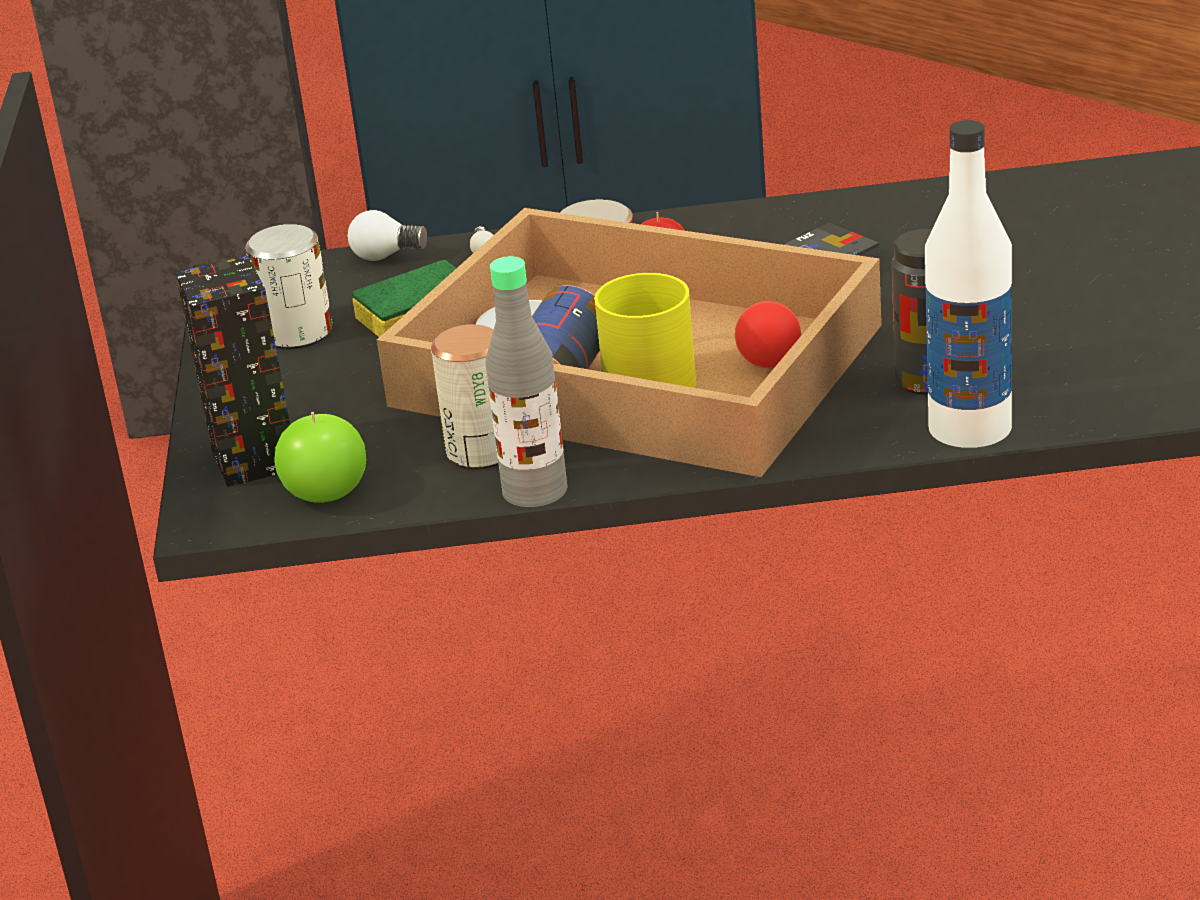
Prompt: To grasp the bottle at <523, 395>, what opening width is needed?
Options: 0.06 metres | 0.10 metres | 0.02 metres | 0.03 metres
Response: 0.06 metres

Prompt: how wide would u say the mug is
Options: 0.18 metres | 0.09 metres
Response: 0.09 metres

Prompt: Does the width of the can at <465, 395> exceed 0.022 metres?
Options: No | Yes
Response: Yes

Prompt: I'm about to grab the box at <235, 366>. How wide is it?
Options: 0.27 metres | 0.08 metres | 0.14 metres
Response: 0.08 metres

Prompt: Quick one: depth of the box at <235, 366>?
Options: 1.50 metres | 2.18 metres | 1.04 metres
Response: 2.18 metres

